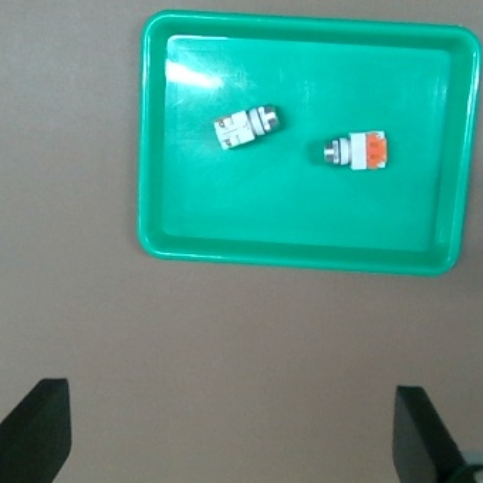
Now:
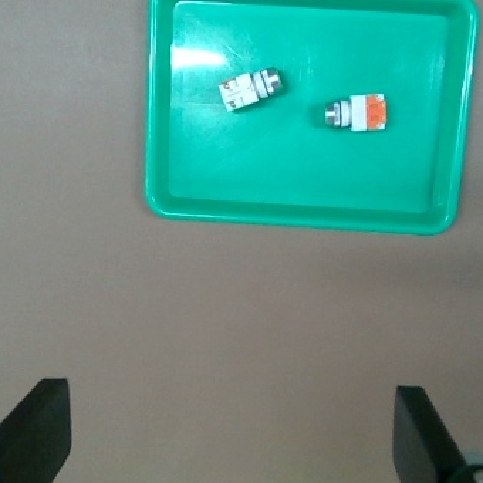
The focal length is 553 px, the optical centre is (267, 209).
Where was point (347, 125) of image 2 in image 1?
[346, 163]
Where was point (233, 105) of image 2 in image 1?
[229, 144]
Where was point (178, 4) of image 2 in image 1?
[172, 39]
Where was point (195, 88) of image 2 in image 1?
[189, 124]
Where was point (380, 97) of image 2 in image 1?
[380, 135]
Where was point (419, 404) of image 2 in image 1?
on the gripper
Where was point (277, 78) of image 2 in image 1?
[274, 115]
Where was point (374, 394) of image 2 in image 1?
[374, 436]
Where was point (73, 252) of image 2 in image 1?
[63, 291]
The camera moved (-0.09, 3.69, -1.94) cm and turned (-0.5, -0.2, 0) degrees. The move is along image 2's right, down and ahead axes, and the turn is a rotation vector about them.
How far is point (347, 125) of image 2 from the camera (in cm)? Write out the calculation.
Same point in image 1: (346, 163)
Lens distortion: small
Corrected for the turn = (346, 163) rotated by (0.5, 0.2, 0) degrees = (348, 158)
Parallax in y = 158 - 125 = 33 px
Pixels from centre = 158 - 209 = -51 px
Depth = (focal length · move down - pixels from centre · move ahead) / parallax = (553 · 3.69 - (-51) · (-1.94)) / 33 = (2040.57 - 98.94) / 33 = 1941.63 / 33 = 58.8 cm
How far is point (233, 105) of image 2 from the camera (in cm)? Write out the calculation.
Same point in image 1: (229, 144)
Lens distortion: small
Corrected for the turn = (229, 144) rotated by (0.5, 0.2, 0) degrees = (231, 139)
Parallax in y = 139 - 105 = 34 px
Pixels from centre = 139 - 209 = -70 px
Depth = (focal length · move down - pixels from centre · move ahead) / parallax = (553 · 3.69 - (-70) · (-1.94)) / 34 = (2040.57 - 135.8) / 34 = 1904.77 / 34 = 56.0 cm
